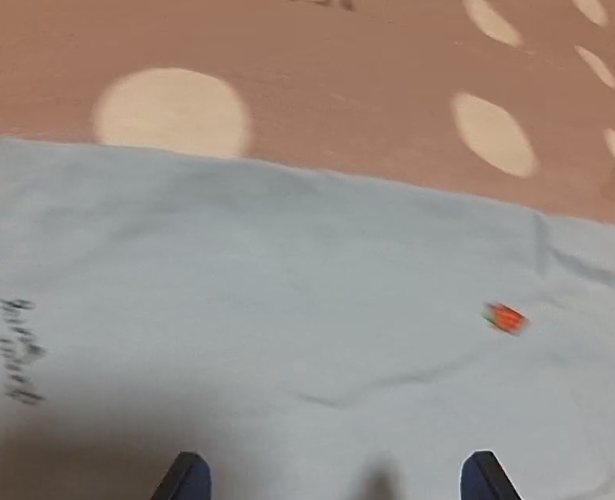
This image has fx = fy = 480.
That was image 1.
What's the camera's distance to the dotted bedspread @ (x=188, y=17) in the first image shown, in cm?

24.9 centimetres

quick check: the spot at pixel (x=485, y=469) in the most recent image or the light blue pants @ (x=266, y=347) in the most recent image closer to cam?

the spot at pixel (x=485, y=469) in the most recent image

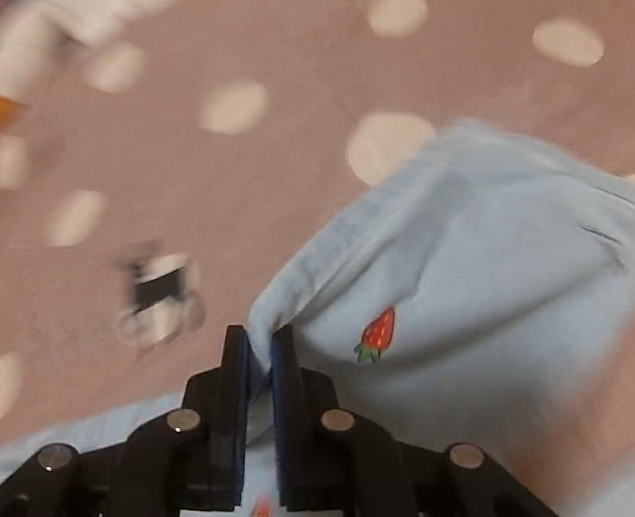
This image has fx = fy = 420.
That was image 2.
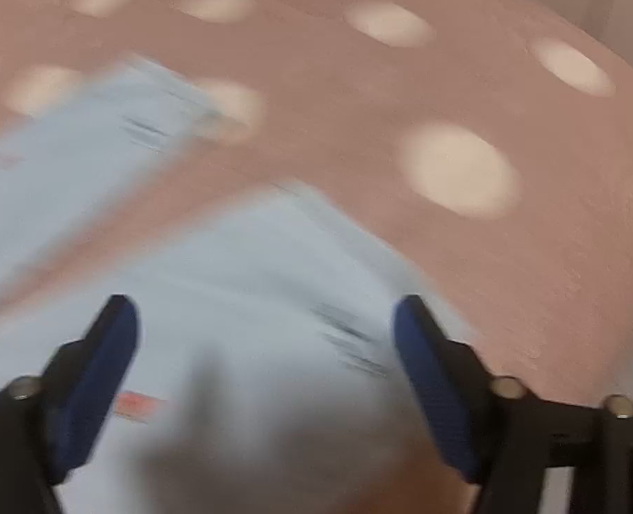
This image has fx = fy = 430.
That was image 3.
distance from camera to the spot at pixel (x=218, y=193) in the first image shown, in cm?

18.4 centimetres

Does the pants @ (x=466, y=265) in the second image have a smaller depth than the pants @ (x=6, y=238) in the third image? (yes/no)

yes

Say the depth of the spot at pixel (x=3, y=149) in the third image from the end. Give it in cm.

15.0 centimetres

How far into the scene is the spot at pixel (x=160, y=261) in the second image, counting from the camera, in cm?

31.1 centimetres

